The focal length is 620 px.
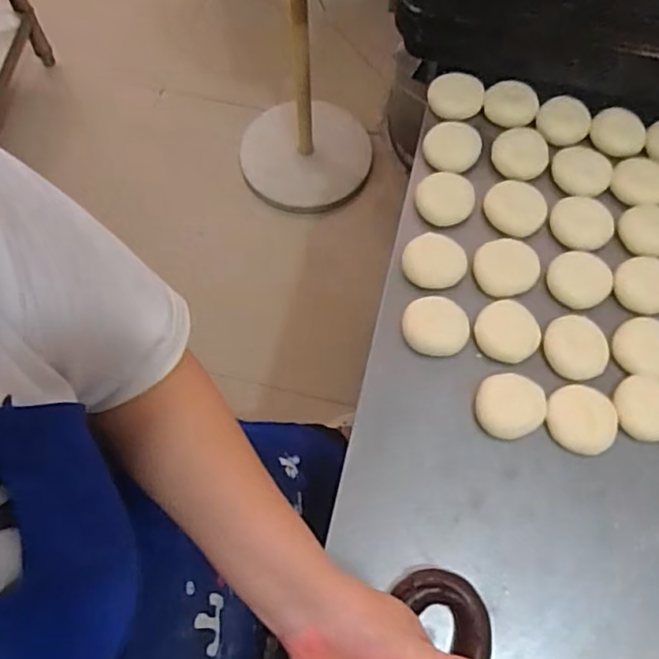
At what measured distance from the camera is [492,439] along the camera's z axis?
602 mm

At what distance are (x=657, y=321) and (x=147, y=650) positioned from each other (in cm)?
56.7

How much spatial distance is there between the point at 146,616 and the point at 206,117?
1617mm

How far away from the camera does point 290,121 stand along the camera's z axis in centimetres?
175.5

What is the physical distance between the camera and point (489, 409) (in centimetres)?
60.5

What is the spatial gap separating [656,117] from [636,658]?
608 millimetres

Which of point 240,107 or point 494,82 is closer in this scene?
point 494,82

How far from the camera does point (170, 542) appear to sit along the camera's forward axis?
0.437m

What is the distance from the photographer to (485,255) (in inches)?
26.41

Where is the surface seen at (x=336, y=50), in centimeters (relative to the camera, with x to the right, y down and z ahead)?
(1.8, -70.4, 159.2)

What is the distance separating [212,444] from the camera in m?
0.407

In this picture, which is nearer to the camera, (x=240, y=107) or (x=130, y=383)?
(x=130, y=383)

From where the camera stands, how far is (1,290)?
0.896 feet

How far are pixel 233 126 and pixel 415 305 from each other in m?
1.317

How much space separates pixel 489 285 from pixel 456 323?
2.60 inches

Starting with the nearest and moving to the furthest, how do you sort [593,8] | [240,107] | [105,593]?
1. [105,593]
2. [593,8]
3. [240,107]

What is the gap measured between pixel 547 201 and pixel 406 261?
192 millimetres

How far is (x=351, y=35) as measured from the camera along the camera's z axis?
154.5cm

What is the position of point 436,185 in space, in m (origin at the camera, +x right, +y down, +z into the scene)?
(0.123, -0.165, 0.717)

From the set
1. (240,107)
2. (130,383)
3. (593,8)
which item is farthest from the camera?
(240,107)

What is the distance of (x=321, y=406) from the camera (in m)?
1.423

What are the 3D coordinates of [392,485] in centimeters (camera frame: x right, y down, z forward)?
(6.0, 14.8, 58.0)
